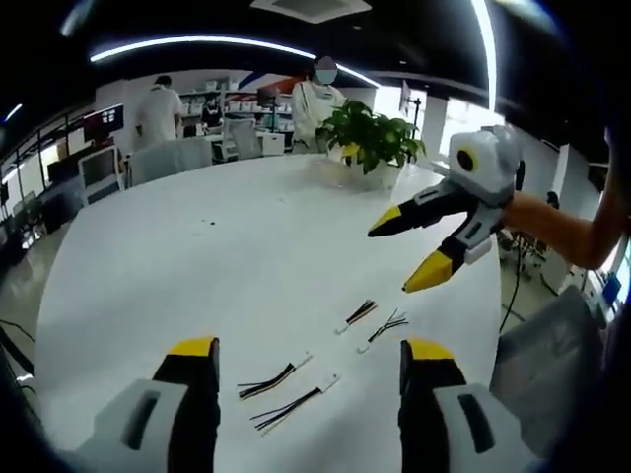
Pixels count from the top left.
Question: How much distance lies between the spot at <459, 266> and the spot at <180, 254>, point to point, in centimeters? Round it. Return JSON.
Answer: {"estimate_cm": 42}

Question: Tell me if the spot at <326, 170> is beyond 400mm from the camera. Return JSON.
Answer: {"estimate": true}

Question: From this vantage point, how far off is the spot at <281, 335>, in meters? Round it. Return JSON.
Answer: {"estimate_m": 0.23}

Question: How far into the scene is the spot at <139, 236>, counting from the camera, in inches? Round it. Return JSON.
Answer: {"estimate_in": 14}

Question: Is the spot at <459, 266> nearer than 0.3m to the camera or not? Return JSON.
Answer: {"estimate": true}

